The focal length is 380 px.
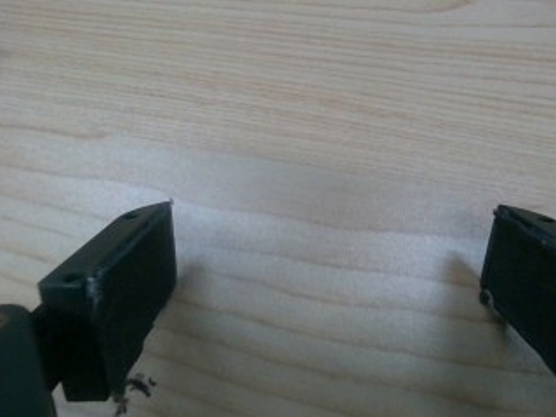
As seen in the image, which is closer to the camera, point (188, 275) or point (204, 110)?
point (188, 275)

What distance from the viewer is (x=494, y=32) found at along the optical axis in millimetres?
145

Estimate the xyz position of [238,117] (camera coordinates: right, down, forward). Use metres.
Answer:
(-0.013, -0.031, 0.128)

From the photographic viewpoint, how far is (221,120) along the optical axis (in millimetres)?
128

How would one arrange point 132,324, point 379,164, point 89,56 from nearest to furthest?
point 132,324, point 379,164, point 89,56

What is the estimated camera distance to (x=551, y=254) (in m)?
0.07

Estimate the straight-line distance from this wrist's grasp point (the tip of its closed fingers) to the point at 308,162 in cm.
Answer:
2.2

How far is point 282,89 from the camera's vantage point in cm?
13.3

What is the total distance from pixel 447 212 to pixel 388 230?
0.02 meters

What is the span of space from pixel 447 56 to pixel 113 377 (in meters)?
0.15

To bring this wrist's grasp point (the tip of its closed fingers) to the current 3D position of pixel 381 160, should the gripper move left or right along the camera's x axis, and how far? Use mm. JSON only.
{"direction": "right", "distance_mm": 20}

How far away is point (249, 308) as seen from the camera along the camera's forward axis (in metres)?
0.10

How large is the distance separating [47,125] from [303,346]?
0.360 feet

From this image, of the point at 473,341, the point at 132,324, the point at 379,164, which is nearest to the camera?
the point at 132,324

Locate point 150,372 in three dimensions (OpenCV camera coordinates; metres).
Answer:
(-0.031, 0.040, 0.092)

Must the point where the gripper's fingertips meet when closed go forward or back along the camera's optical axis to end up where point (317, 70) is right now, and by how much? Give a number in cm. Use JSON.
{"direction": "forward", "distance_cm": 2.5}

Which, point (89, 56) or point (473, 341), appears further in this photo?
point (89, 56)

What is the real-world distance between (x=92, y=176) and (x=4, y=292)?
39 millimetres

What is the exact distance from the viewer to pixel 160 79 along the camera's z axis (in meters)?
0.14

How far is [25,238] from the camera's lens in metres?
0.11

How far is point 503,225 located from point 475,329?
0.100ft

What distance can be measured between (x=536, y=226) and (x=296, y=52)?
0.338 feet

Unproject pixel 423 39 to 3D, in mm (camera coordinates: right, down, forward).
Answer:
(56, -66, 144)

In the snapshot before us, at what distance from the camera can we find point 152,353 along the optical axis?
0.09 metres

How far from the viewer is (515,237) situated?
0.08 metres

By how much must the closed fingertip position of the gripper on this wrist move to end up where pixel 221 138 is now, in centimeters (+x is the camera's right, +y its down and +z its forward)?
(-3.1, -2.9, 1.2)
